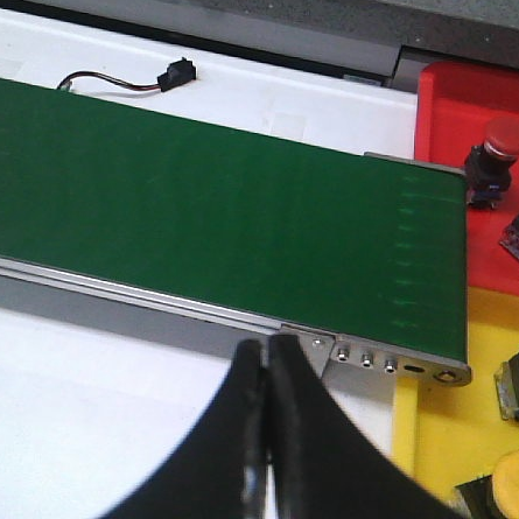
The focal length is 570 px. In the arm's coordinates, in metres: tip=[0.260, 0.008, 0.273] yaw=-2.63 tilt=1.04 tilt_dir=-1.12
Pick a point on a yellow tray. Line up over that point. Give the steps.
Yellow tray: pixel (435, 454)
Going straight down, the gripper lands: below the image
Offset right in the image ≈ 0.125 m
Offset up in the image ≈ 0.070 m
Image right, in the arm's axes = (cos(yaw), sin(yaw)) = (cos(-2.63), sin(-2.63)) = (-0.872, -0.490)
Image up, in the arm's axes = (-sin(yaw), cos(yaw)) = (0.490, -0.872)
Move = offset right · image right + offset up · image up = 0.125 · (-0.872, -0.490) + 0.070 · (0.490, -0.872) = (-0.075, -0.122) m
Target = tip + move = (0.260, 0.008) + (-0.075, -0.122) = (0.185, -0.114) m
Length of the move = √((-0.075)² + (-0.122)²) = 0.143 m
Lined up before moving (within 0.02 m)? 0.143 ≥ 0.02, so no
